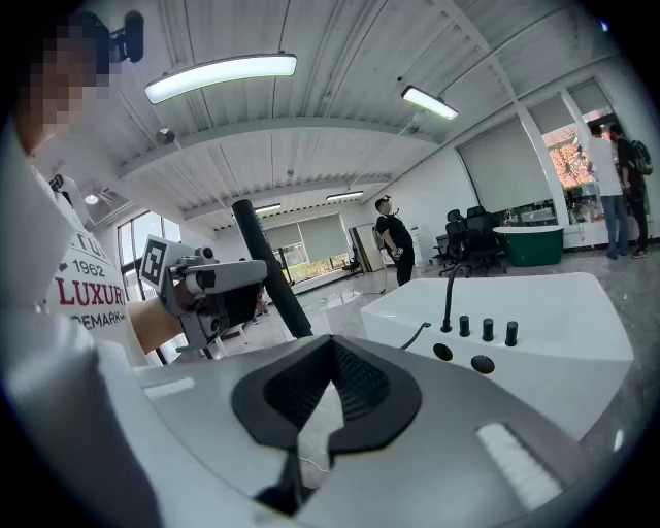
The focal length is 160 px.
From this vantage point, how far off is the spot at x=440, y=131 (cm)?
217 cm
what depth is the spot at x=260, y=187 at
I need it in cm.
283 cm
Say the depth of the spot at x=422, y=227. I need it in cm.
375 cm
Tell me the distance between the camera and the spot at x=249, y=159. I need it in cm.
191 cm
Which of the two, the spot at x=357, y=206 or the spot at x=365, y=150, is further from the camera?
the spot at x=357, y=206
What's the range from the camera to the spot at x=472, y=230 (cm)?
203 cm
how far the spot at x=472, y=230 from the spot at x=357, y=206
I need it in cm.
360 cm
